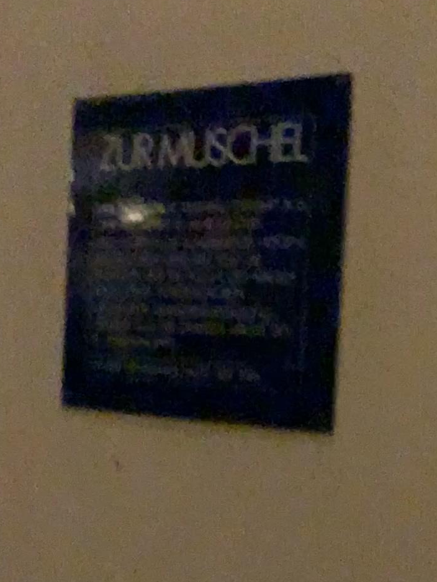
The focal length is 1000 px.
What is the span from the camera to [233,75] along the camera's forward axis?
33.0 inches

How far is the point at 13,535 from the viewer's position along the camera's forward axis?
3.09ft

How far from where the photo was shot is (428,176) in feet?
2.43

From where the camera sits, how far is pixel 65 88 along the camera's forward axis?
0.94 meters

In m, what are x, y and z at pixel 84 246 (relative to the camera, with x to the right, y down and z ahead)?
(-0.12, -0.04, 0.92)

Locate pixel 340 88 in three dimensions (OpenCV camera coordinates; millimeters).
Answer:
(94, -156, 784)

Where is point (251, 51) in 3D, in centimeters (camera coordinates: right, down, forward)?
(3, -19, 83)

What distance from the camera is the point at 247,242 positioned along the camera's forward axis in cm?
82

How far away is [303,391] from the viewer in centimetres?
78

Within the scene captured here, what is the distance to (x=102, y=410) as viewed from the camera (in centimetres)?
89

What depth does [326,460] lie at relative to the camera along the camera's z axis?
0.77 metres

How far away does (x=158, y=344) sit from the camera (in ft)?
2.82
